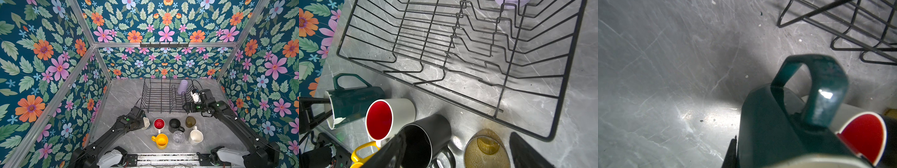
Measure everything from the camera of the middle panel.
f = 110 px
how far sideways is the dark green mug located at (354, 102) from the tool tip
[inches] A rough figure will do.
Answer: Roughly 10in to the left.
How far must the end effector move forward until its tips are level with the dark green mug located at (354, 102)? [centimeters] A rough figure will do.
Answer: Estimated 15cm.
